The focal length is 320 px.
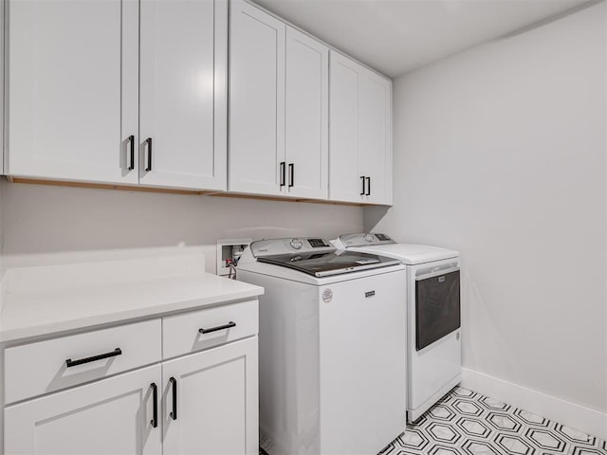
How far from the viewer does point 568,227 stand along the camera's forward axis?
183 centimetres

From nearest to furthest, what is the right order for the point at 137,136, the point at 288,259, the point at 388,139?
the point at 137,136, the point at 288,259, the point at 388,139

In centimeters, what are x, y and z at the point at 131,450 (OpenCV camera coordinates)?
(-57, 75, 107)

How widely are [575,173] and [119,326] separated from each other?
2.34 m

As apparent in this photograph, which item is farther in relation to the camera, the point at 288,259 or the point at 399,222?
the point at 399,222

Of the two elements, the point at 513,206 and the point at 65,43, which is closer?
the point at 65,43

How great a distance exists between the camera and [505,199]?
207cm

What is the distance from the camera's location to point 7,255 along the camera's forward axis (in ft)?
4.29

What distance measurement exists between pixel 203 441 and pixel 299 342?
52 cm

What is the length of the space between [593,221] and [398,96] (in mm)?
1580

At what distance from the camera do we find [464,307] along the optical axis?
7.46 feet

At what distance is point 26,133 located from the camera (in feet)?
3.61

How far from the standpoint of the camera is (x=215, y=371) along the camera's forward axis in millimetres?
1267

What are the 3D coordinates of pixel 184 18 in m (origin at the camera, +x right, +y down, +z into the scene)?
(-0.54, -0.94, 1.45)

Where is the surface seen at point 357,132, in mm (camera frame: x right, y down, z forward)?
(383, -682, 2297)

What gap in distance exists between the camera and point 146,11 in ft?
4.42

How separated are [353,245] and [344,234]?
26 centimetres

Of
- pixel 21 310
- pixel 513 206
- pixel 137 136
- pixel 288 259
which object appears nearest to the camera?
pixel 21 310

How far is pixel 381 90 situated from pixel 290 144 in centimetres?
112

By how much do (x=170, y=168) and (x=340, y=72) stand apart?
4.47ft

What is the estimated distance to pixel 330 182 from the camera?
6.93 ft

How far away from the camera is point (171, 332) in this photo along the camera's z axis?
3.77ft

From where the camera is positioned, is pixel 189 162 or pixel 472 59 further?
pixel 472 59
